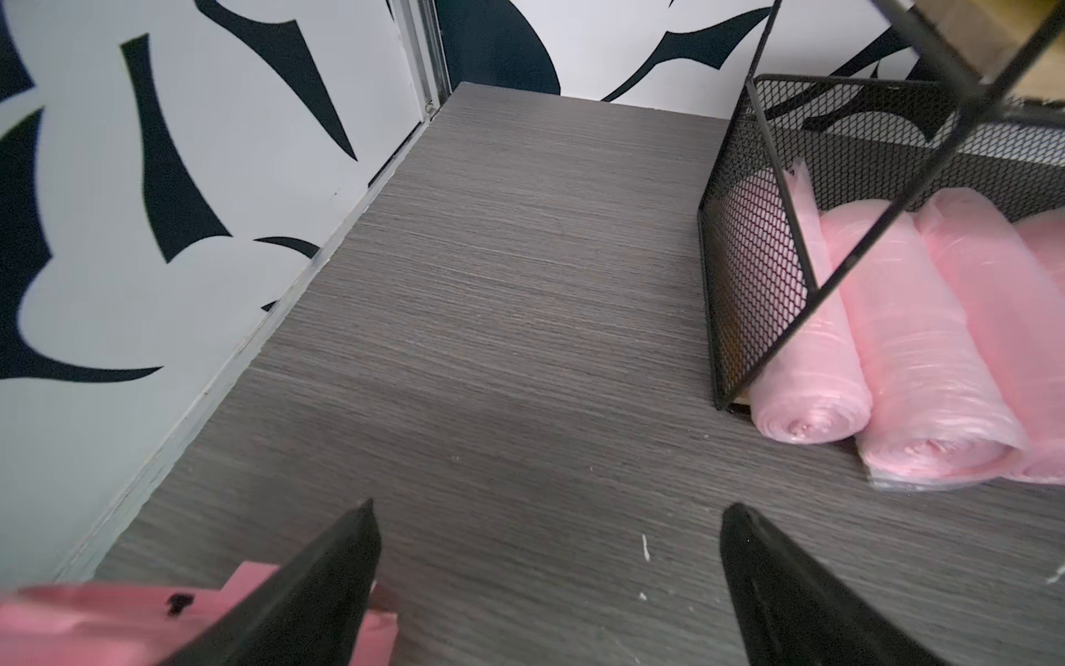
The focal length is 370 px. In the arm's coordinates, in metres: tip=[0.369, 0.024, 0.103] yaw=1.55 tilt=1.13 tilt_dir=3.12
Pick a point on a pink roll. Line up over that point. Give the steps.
Pink roll: at (963, 225)
Going straight down, the gripper lands at: (542, 573)
Offset right in the image ~ 0.225 m
Offset up in the image ~ 0.140 m
Image right, in the arm's axes = (cos(yaw), sin(yaw)) = (cos(1.55), sin(1.55)) = (0.021, 1.000)
Image up, in the arm's axes = (-sin(yaw), cos(yaw)) = (-1.000, 0.021)
Move = offset right * image right + offset up * image up = 0.225 * (0.021, 1.000) + 0.140 * (-1.000, 0.021) = (-0.135, 0.228) m
Goal = tip + move = (0.369, 0.024) + (-0.135, 0.228) = (0.234, 0.252) m
Distance to move = sqrt((-0.135)**2 + 0.228**2) = 0.265 m
Lined up before moving (within 0.02 m)? 0.265 >= 0.02, so no
